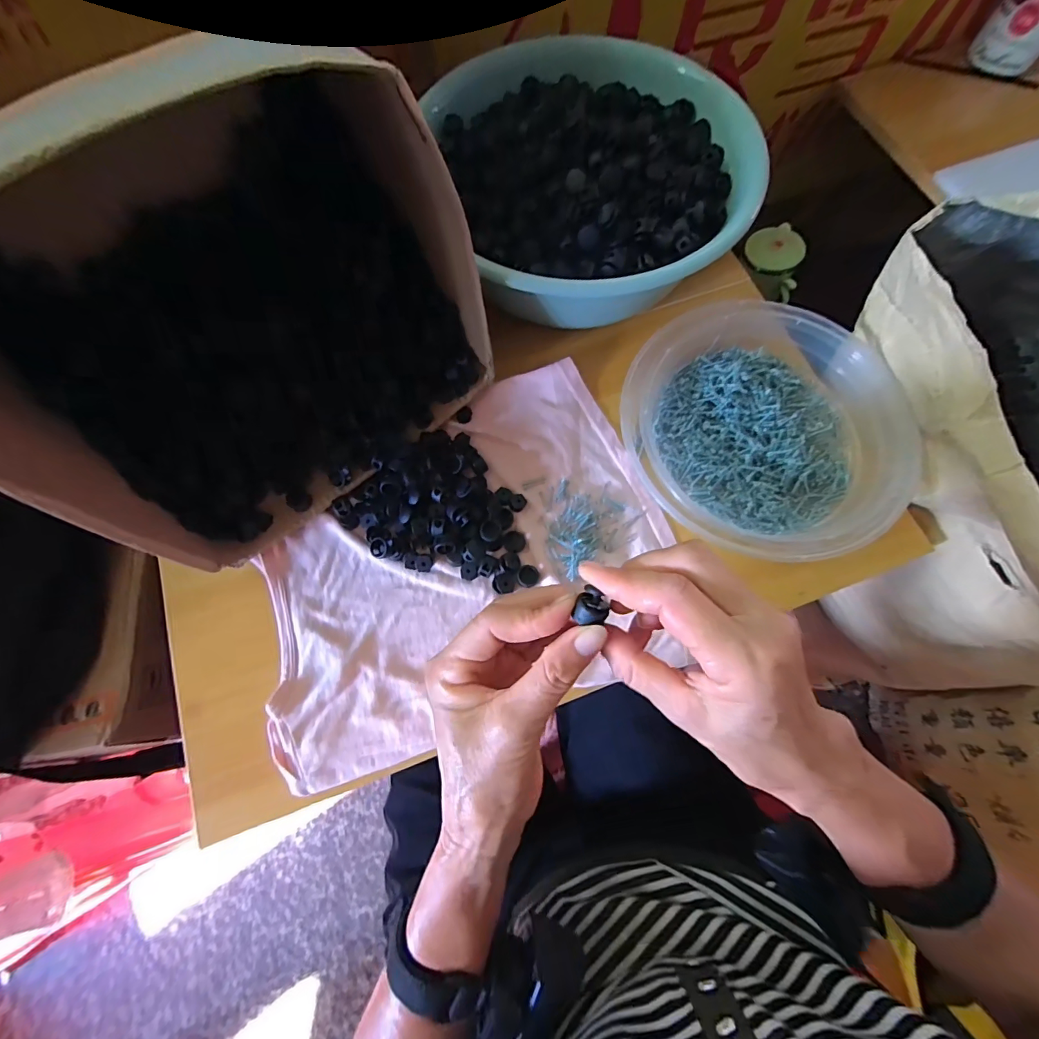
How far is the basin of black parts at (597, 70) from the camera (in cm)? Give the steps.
Edge pixels: (432, 131), (763, 131)
True span ~ 29.4 cm
Span in pixels = 763 - 432 = 331 px
Focal length ~ 450 px
Distance = focal length * true span / span in pixels = 450 * 29.4 / 331 = 40.0 cm
